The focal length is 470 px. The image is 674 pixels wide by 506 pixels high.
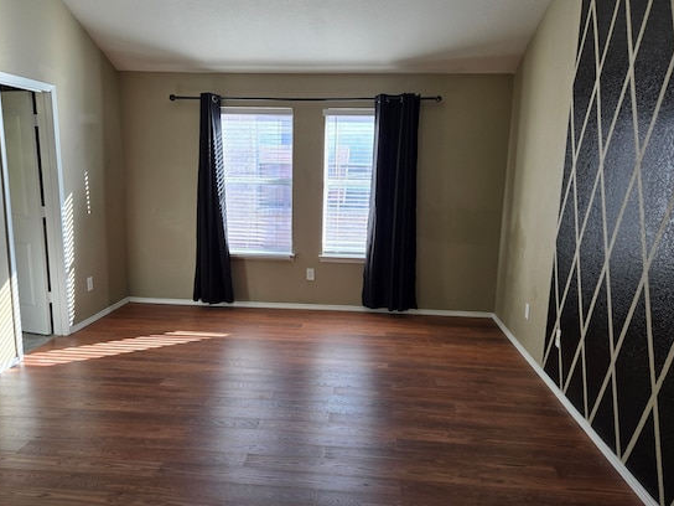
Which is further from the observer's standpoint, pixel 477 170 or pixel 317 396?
pixel 477 170

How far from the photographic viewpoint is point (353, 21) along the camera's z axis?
3710 mm

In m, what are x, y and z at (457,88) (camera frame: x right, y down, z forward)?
(1.08, -1.47, 4.30)

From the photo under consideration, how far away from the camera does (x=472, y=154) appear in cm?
438

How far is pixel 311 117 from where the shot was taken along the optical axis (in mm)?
4414

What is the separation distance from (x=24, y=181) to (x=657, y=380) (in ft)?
13.6

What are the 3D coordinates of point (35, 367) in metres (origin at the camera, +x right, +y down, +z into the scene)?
(-2.03, 0.77, 3.10)

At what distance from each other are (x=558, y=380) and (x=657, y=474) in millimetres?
1052

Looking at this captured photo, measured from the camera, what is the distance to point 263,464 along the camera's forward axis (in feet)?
6.94

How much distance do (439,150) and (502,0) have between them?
1295mm

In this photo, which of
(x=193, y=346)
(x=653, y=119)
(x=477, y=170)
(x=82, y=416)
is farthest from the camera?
(x=477, y=170)

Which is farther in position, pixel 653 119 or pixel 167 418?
pixel 167 418

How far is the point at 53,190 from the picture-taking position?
11.7 ft

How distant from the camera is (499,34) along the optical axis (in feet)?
12.5

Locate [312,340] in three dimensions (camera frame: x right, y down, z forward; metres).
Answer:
(-0.20, 0.71, 3.78)

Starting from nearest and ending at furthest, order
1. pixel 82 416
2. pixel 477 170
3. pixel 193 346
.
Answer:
pixel 82 416
pixel 193 346
pixel 477 170

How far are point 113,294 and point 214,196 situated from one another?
136cm

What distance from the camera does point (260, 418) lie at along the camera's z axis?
2.52 m

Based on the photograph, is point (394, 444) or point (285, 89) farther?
point (285, 89)

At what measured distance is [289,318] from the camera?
438 cm

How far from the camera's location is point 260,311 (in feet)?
15.0

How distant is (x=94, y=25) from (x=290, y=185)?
2.05 meters

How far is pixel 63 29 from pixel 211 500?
11.7 ft
